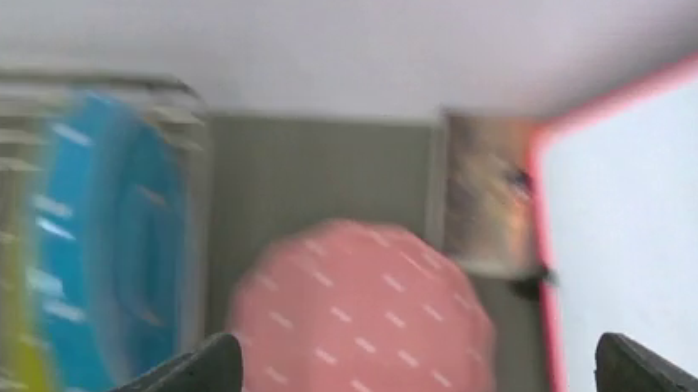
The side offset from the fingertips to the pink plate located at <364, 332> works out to 0.050 meters to the left.
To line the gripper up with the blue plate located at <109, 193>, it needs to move 0.159 meters to the left.
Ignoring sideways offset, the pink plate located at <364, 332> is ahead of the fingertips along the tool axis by 0.204 meters.
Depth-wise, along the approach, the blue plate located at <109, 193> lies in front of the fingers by 0.157 meters.
